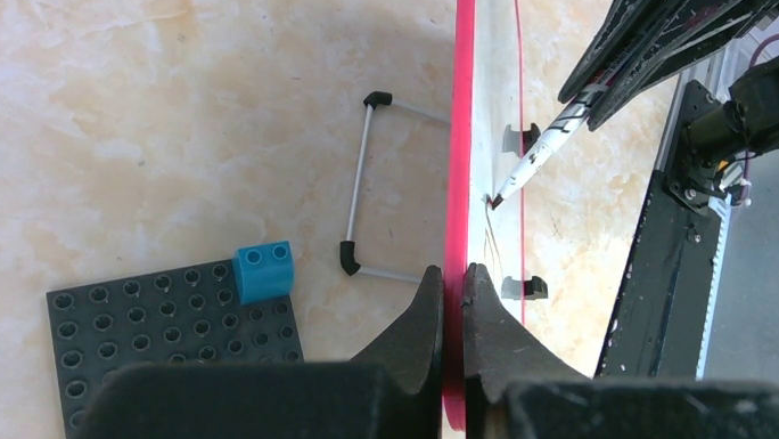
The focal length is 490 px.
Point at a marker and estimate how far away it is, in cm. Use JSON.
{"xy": [575, 113], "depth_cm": 21.0}
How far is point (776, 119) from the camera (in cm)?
50.2
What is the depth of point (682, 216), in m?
0.577
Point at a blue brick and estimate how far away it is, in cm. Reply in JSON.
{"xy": [263, 265], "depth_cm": 29.9}
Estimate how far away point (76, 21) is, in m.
0.324
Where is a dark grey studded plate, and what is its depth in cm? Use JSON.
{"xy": [166, 316], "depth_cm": 29.1}
